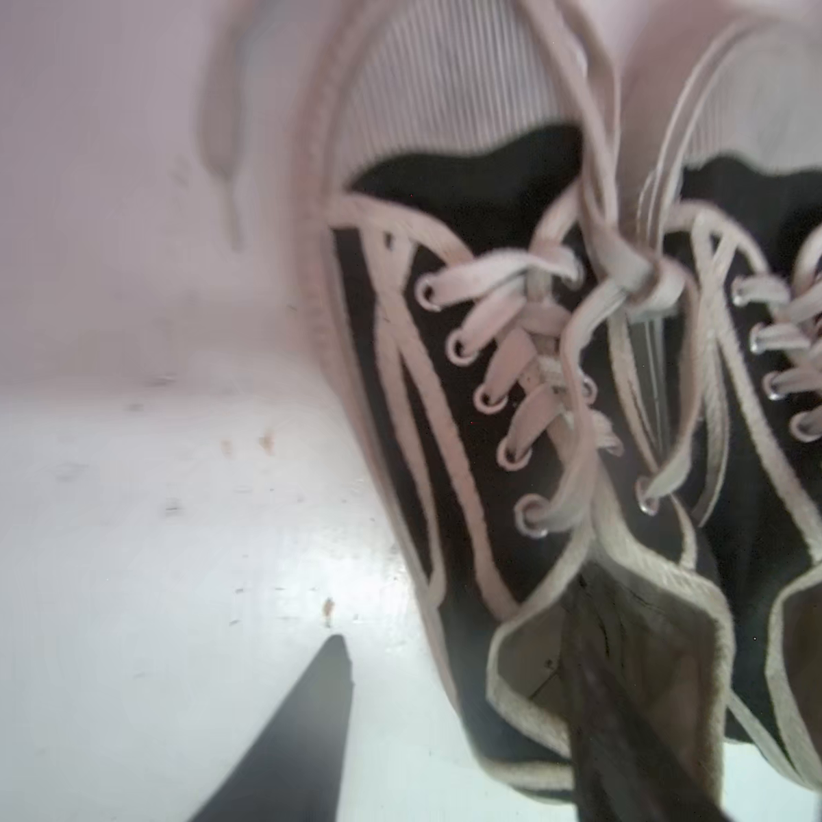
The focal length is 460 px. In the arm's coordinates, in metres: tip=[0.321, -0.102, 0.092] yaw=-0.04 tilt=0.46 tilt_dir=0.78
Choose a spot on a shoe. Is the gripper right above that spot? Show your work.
Shoe: pixel (457, 158)
Going straight down, the gripper lands at: (383, 523)
Error right in the image ≈ 0.015 m
Error up in the image ≈ 0.107 m
Image right, in the arm's axes = (cos(yaw), sin(yaw)) = (cos(-0.04), sin(-0.04)) = (0.999, -0.040)
Image up, in the arm's axes = (-sin(yaw), cos(yaw)) = (0.040, 0.999)
Move = error right * image right + error up * image up = 0.015 * (0.999, -0.040) + 0.107 * (0.040, 0.999) = (0.019, 0.106) m
Goal = tip + move = (0.321, -0.102) + (0.019, 0.106) = (0.340, 0.004) m
Length of the move = sqrt(0.019^2 + 0.106^2) = 0.108 m
Lined up (within 0.02 m)? 0.108 >= 0.02, so no
